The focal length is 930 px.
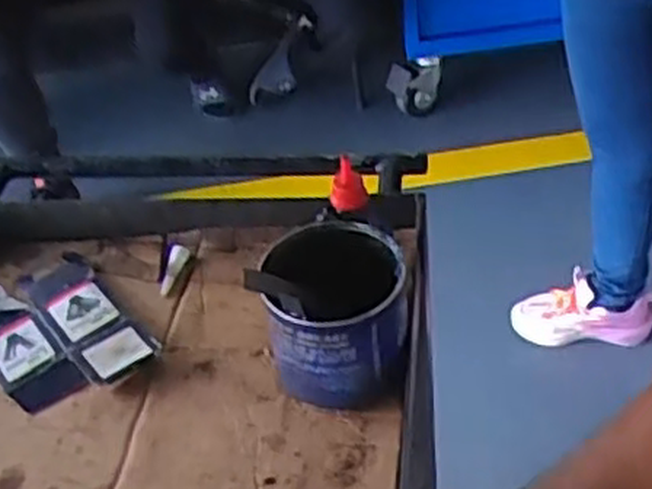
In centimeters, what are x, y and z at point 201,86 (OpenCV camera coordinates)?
(-30.3, -38.5, 226.6)

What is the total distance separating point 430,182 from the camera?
6.789 ft

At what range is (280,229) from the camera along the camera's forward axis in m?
0.81

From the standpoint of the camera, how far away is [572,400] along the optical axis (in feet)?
5.81

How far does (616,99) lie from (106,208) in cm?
80.6

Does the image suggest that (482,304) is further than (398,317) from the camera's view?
Yes

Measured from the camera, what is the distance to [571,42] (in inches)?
49.43

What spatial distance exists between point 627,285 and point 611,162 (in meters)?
0.28

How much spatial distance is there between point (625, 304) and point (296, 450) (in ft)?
3.75

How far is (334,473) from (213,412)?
10.4cm

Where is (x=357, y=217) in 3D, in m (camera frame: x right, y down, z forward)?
(0.022, -0.019, 0.668)

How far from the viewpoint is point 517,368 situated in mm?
1756

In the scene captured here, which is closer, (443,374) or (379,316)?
(379,316)

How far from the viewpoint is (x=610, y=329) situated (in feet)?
5.58

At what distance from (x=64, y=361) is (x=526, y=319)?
114.8 centimetres

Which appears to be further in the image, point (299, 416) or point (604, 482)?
point (299, 416)

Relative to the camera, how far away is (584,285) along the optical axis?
1658mm

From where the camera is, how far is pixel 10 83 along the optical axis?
5.893 ft

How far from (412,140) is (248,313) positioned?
5.715ft

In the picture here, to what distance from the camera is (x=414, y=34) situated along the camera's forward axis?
2164 millimetres

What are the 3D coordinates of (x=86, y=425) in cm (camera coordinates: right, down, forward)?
(-17.5, 13.3, 68.1)

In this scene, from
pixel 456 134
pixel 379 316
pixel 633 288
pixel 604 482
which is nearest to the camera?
pixel 604 482

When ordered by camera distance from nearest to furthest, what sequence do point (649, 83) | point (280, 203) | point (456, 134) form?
point (280, 203), point (649, 83), point (456, 134)
